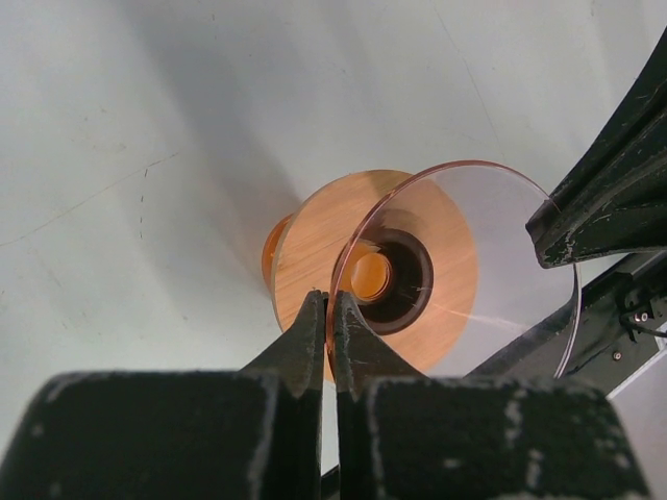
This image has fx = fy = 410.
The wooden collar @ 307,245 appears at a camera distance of 20cm.
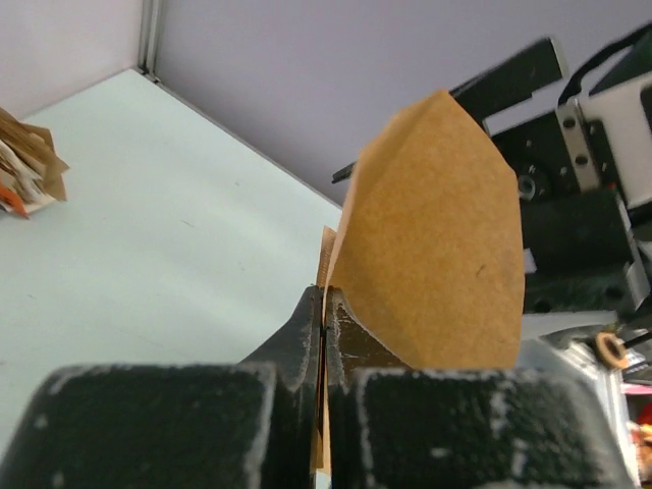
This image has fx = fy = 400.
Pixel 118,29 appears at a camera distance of 73cm.
